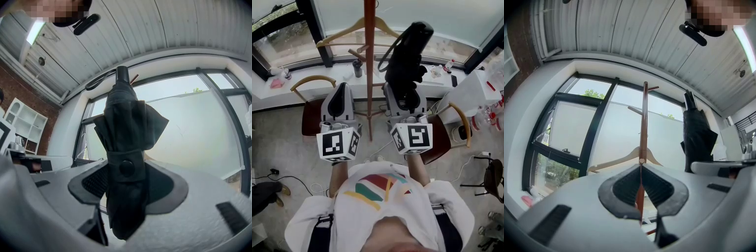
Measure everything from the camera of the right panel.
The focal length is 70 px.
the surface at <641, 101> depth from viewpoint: 134 centimetres
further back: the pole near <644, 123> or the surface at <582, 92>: The surface at <582, 92>
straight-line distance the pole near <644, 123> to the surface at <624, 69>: 131 centimetres
